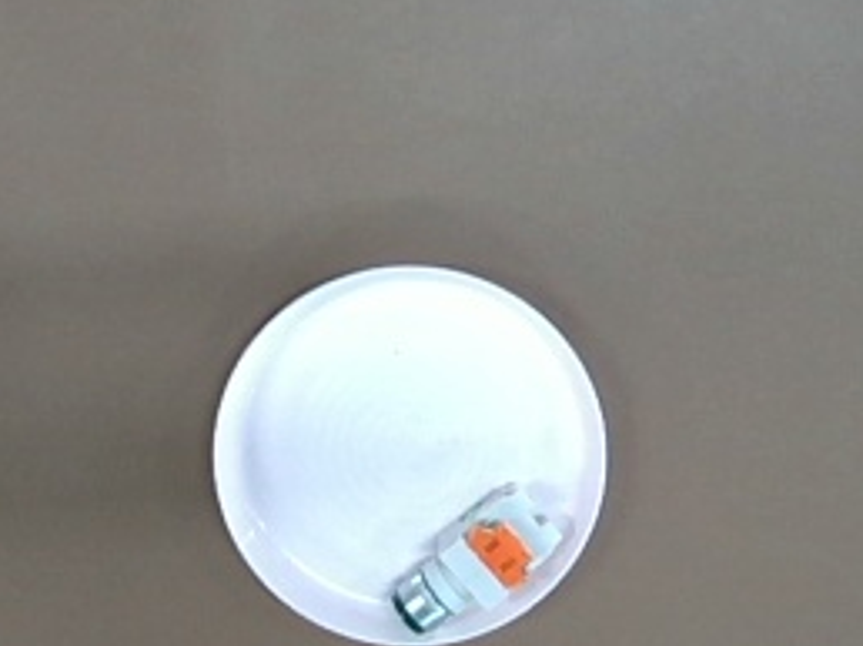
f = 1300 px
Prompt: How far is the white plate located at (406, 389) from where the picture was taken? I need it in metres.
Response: Around 0.617 m

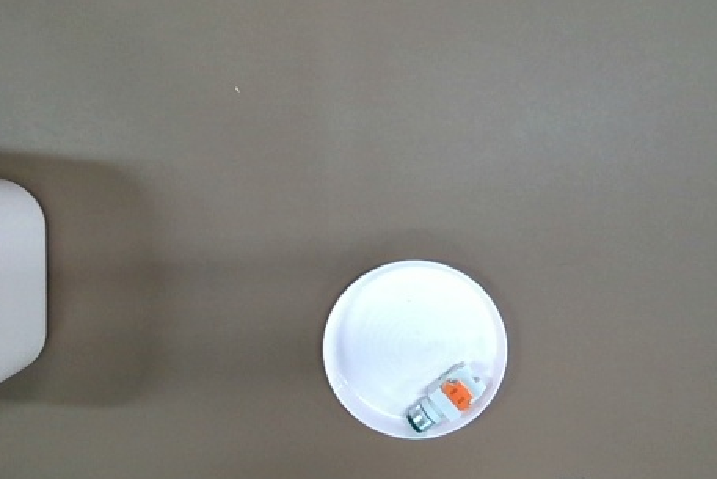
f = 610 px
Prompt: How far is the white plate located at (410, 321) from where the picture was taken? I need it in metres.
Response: Around 0.618 m

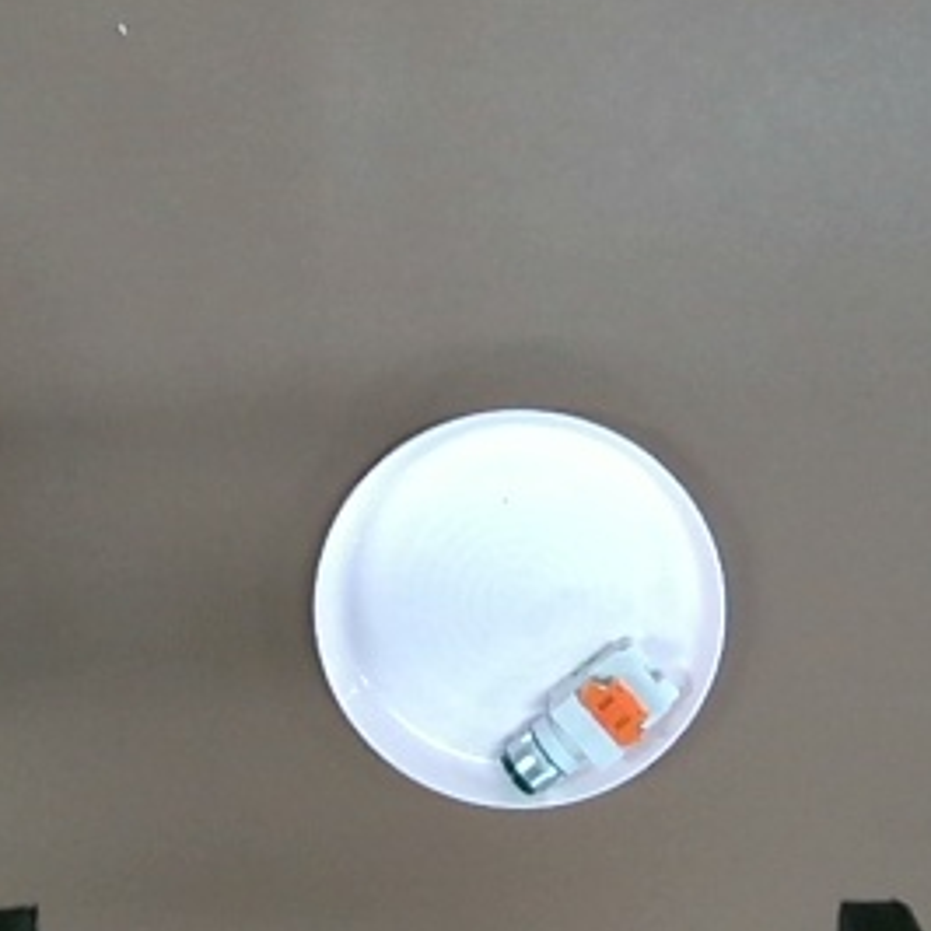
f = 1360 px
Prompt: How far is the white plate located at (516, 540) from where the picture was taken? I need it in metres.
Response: Around 0.616 m

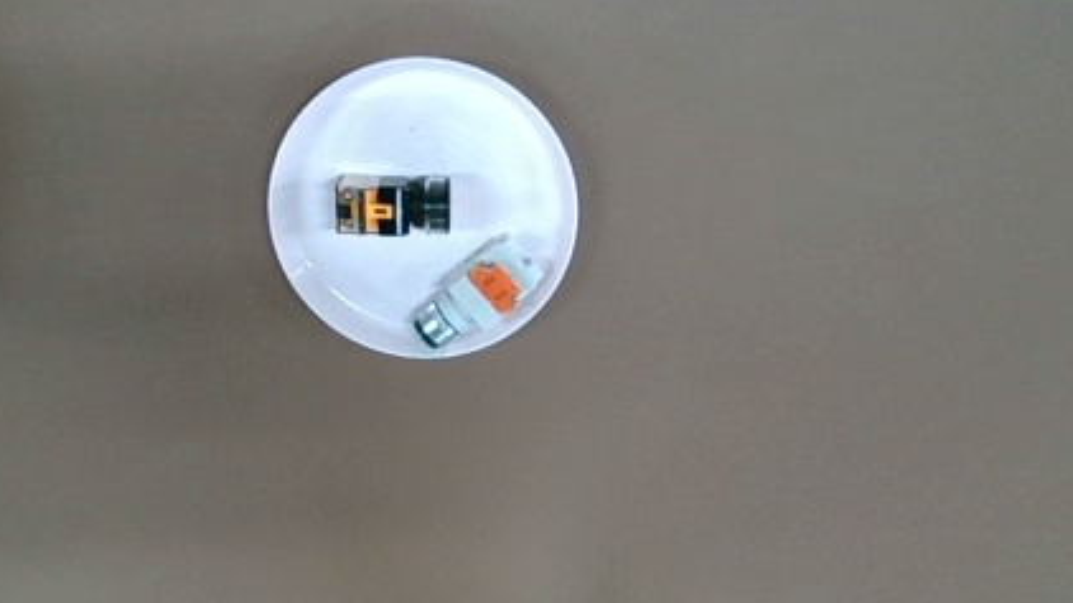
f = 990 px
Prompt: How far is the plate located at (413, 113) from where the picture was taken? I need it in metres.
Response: Around 0.578 m

